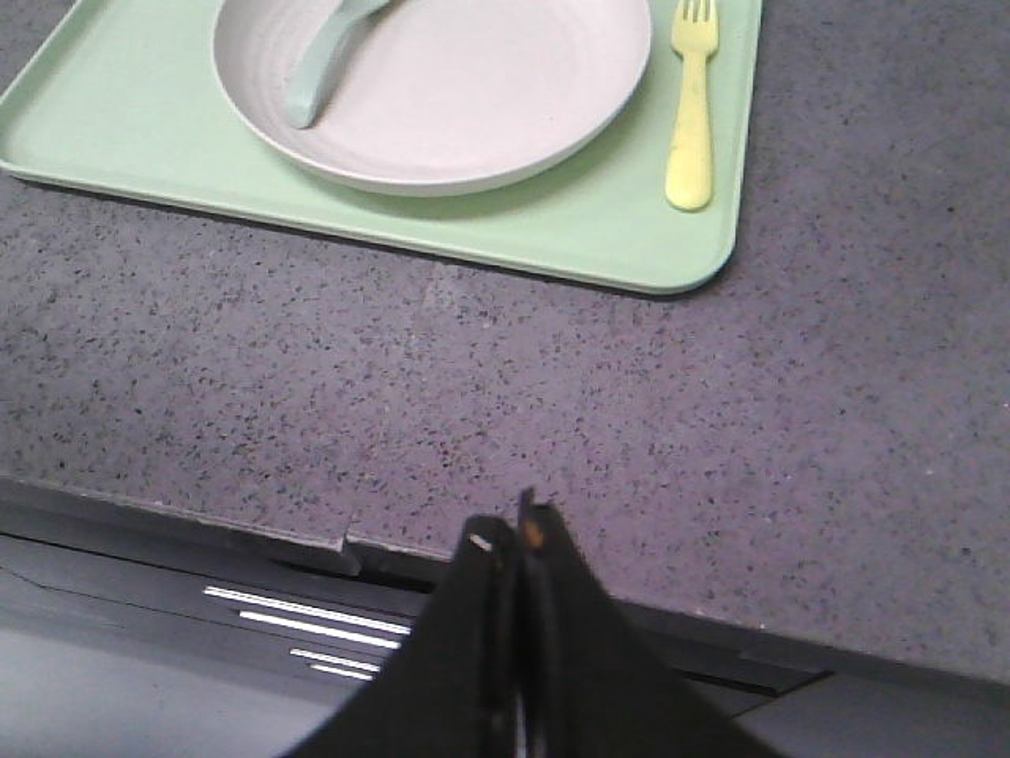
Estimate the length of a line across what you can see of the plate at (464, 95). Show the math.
Actual span: about 19.3 cm
Opposite edges: (228, 97), (627, 97)
Span in the image = 627 - 228 = 399 px
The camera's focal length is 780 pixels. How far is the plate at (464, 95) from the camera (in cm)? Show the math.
Depth = focal length * actual span / span in the image = 780 * 19.3 / 399 = 37.7 cm
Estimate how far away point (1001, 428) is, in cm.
31.5
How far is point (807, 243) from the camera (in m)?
0.36
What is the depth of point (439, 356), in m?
0.34
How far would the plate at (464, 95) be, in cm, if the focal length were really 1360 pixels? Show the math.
Depth = focal length * actual span / span in the image = 1360 * 19.3 / 399 = 65.8 cm
